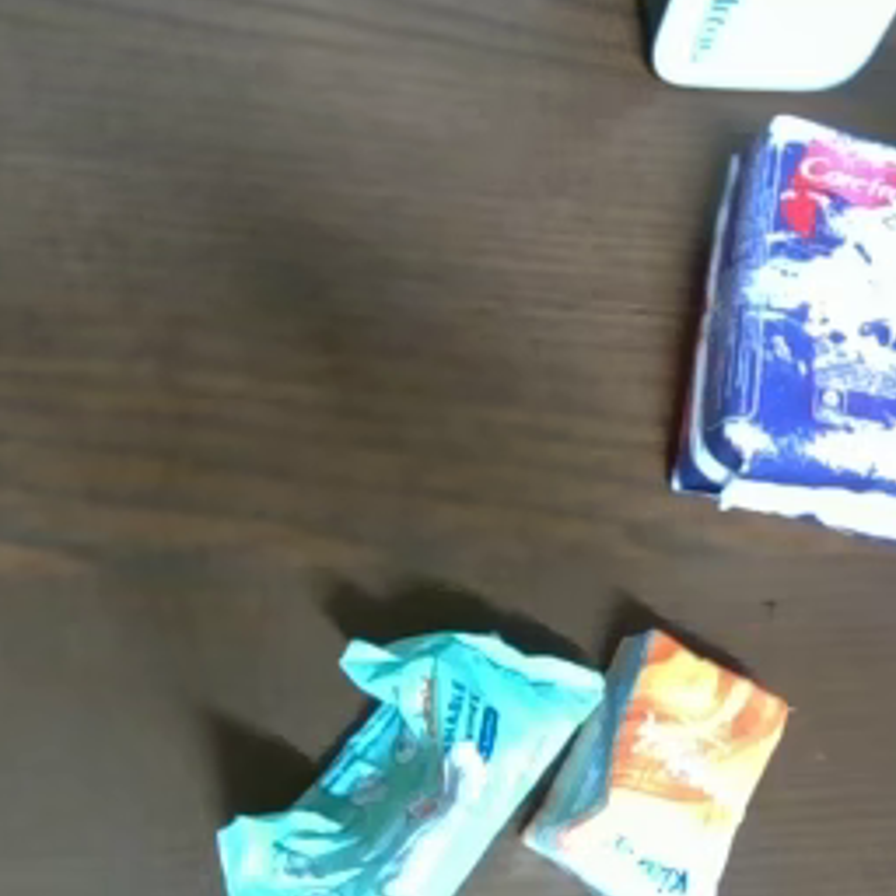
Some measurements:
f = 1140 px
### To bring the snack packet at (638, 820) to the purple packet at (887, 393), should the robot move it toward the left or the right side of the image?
Right.

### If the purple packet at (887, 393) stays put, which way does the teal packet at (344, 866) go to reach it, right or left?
Right.

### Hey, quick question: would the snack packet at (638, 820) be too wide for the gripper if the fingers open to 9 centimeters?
No.

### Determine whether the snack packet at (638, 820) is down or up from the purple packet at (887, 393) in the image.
Down.

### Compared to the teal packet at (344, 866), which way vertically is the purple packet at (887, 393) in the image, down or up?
Up.

